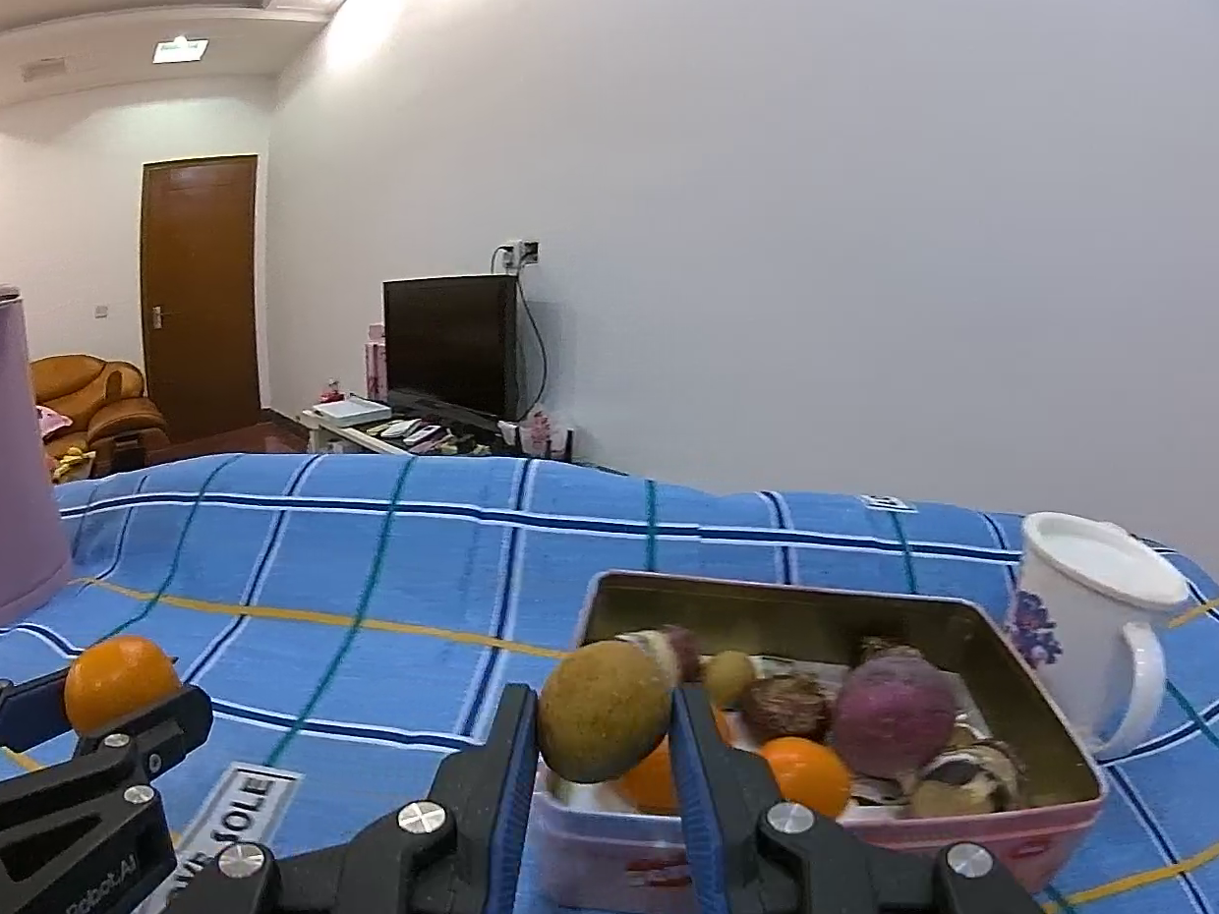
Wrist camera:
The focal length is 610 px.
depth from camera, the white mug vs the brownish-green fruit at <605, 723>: farther
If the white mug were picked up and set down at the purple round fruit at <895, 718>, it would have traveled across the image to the left.
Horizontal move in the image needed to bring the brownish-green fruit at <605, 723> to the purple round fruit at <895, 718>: right.
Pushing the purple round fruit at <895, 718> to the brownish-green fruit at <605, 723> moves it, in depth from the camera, closer
